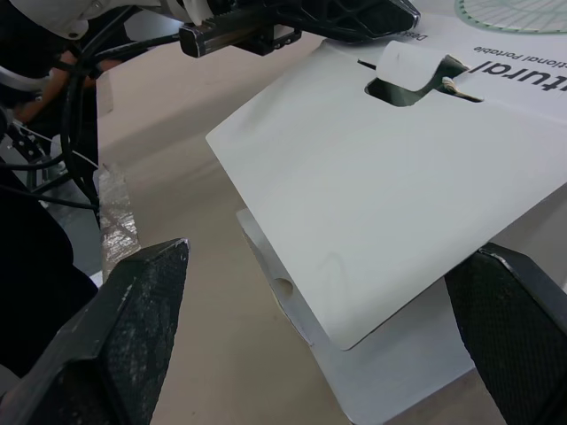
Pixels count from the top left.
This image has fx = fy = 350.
[request] The spot at <365, 122> from the spot at <314, 303>, distance? Answer in meters. Number only.
[reply] 0.071
[request] What is the depth value of the spot at <539, 174>? Answer in meters. Number only.
[reply] 0.080
[request] depth of the spot at <260, 45>
Answer in meters. Number only.
[reply] 0.193
[request] Tell me how far into the scene the spot at <163, 178> sits, measured from the camera. Answer in meters. Number only.
[reply] 0.297
[request] what depth is the spot at <314, 303> at
Answer in meters. Number only.
[reply] 0.089
